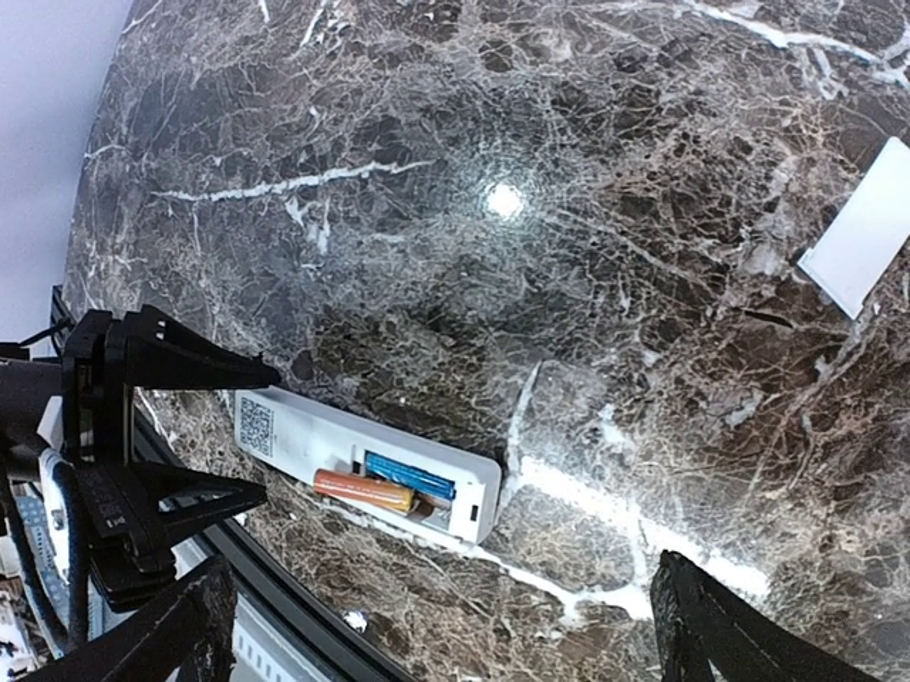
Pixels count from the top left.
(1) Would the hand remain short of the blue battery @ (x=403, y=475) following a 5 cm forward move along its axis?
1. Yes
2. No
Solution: 1.
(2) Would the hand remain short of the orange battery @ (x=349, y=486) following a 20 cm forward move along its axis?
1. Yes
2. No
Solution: 2.
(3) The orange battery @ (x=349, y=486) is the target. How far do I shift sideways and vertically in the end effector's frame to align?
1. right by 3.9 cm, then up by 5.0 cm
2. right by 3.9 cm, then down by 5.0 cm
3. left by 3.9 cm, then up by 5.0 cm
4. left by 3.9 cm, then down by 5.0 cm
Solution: 4.
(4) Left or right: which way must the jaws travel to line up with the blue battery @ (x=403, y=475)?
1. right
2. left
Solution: 2.
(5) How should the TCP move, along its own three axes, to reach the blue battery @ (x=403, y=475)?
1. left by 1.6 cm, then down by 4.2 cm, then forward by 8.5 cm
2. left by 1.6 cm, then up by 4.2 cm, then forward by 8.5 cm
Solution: 1.
